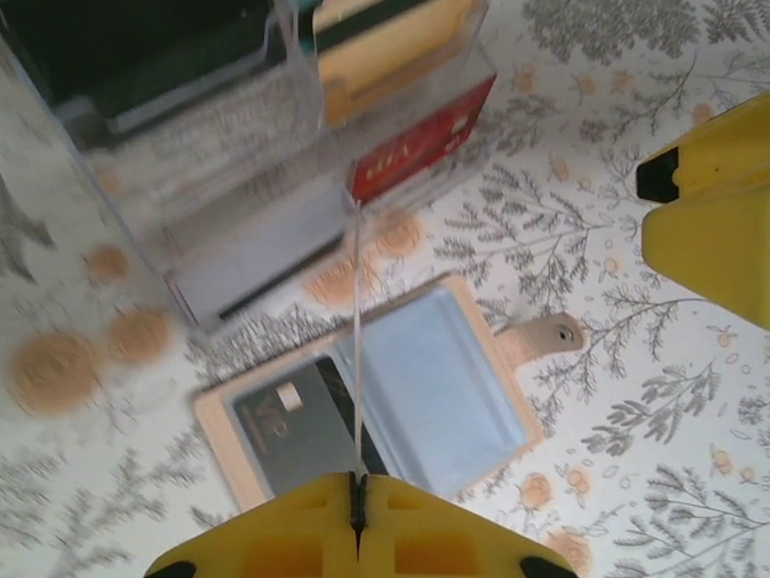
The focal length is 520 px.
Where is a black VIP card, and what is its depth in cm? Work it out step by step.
Pixel: (296, 421)
Edges: (255, 452), (352, 405)
Size in the image = √((352 − 255)² + (452 − 405)²) = 108 px
Real size ≈ 5.2 cm
Depth = focal length × real size ÷ size in the image = 520 × 5.2 ÷ 108 = 25.0 cm
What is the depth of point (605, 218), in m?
0.326
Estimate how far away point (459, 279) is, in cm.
29.1
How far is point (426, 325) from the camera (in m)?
0.278
